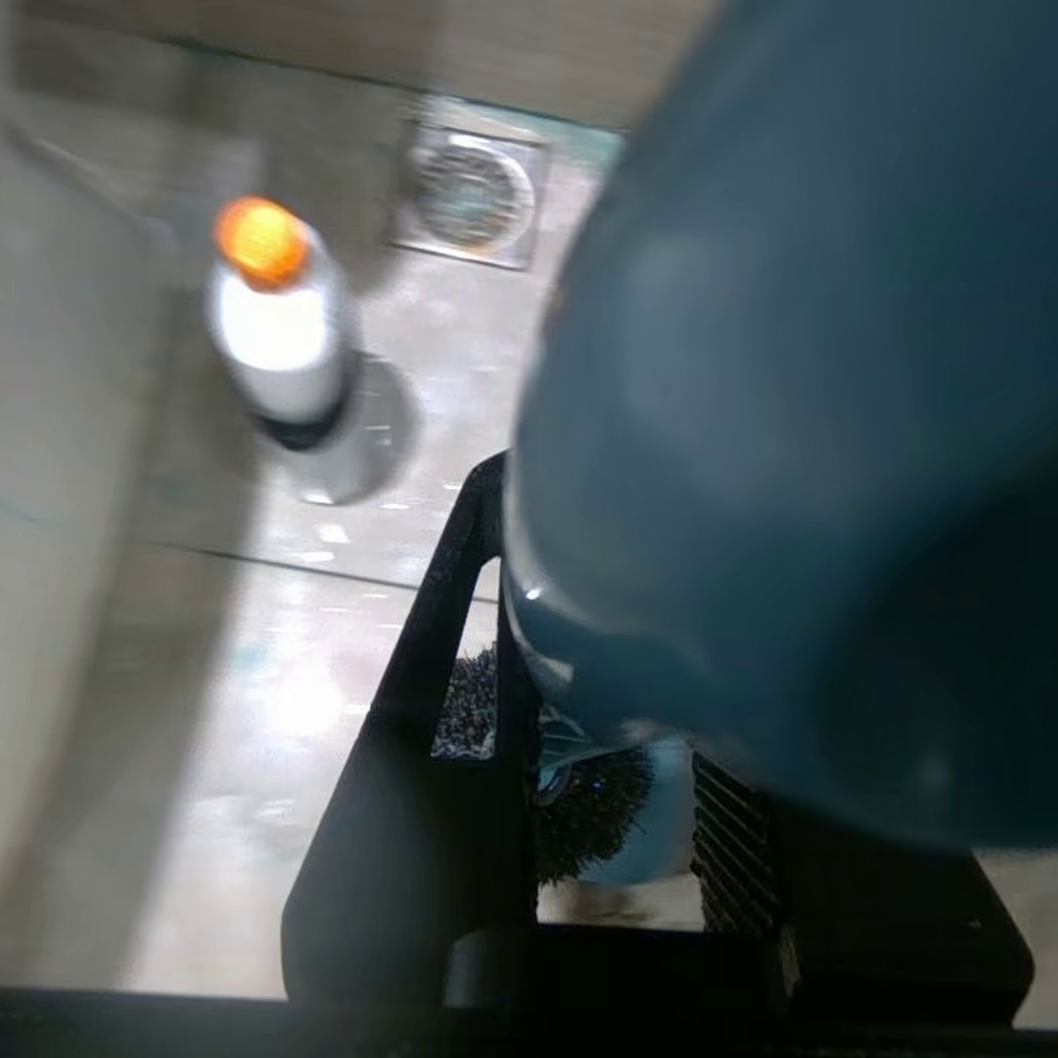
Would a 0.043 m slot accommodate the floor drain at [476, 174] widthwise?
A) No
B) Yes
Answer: A)
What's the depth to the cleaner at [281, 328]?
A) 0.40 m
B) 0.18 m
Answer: A)
